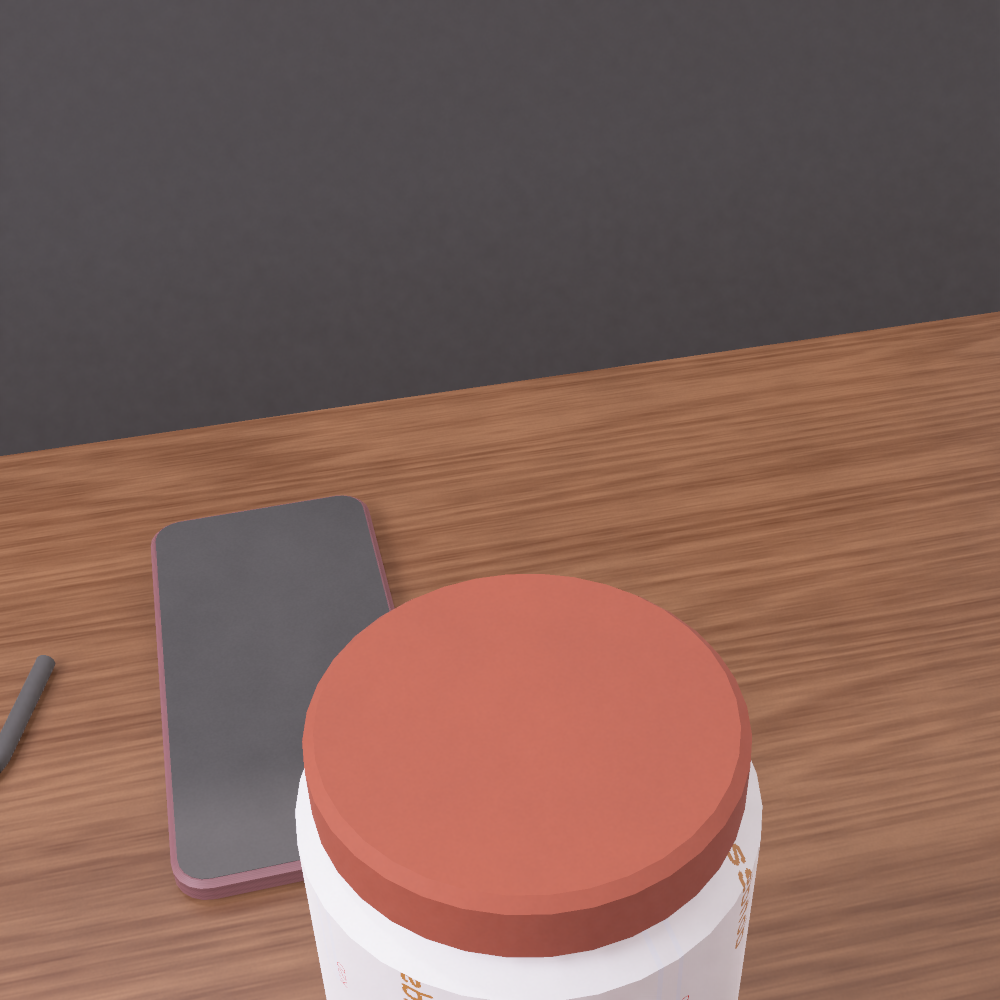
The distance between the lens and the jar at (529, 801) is 22 centimetres.
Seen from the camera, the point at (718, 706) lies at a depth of 24 centimetres.
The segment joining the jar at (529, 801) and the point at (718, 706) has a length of 4 centimetres.
